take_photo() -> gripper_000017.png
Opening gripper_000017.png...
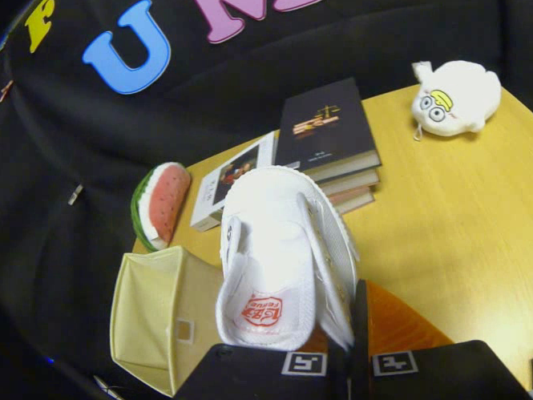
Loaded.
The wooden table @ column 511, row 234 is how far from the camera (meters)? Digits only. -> 0.246
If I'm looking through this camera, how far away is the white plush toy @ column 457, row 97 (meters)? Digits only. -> 0.339
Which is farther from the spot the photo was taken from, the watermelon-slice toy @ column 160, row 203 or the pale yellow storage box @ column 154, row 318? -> watermelon-slice toy
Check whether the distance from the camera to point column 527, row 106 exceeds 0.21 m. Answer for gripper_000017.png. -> yes
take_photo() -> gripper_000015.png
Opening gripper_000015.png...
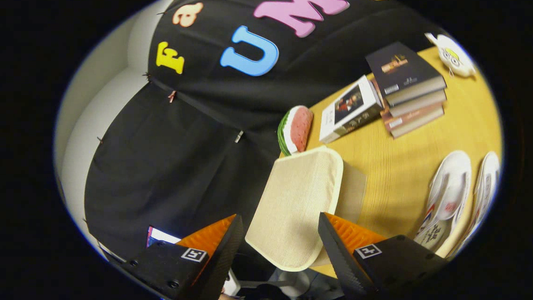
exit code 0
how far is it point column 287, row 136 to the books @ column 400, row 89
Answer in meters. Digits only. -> 0.477
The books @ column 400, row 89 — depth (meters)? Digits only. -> 0.199
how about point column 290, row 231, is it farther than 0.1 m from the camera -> yes
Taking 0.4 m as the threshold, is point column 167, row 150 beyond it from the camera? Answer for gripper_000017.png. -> yes
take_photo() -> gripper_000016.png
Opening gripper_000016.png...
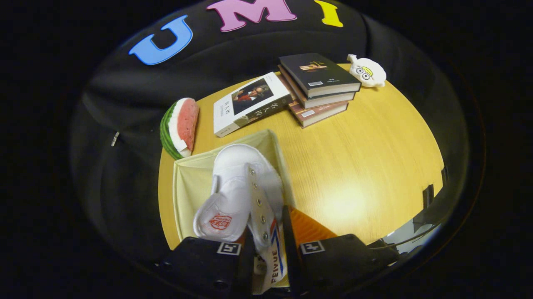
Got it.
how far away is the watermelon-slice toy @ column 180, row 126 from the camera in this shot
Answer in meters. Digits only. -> 0.380
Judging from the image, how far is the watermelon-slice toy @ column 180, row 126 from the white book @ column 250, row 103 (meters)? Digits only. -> 0.252
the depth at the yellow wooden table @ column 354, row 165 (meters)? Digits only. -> 0.298
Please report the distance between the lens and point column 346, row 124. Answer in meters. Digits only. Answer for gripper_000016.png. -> 0.348
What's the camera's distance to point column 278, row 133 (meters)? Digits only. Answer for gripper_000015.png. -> 0.706
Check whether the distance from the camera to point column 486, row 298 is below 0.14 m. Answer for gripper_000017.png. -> no
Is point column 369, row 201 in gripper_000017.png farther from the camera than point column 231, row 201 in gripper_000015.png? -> no
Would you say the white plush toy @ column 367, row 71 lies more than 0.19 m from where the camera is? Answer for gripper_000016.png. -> yes
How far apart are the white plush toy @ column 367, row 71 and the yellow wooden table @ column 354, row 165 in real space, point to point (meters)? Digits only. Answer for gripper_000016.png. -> 0.421
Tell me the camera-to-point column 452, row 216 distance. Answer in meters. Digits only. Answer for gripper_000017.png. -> 0.323
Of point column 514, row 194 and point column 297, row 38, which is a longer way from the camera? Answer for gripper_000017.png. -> point column 297, row 38
